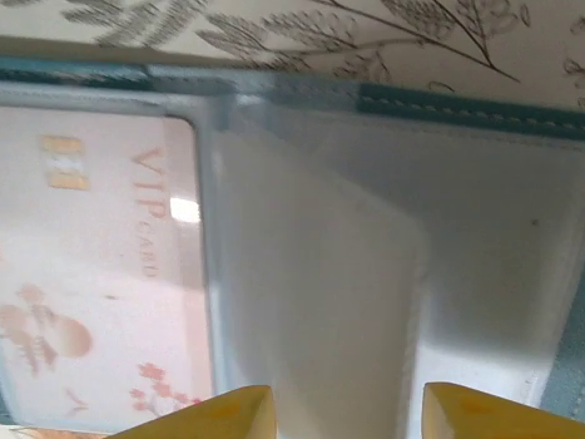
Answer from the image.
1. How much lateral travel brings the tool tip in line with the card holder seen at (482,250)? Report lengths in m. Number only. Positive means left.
-0.031
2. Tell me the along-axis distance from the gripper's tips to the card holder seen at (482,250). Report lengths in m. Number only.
0.028
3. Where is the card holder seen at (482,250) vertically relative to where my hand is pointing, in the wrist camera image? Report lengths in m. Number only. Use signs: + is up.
0.019
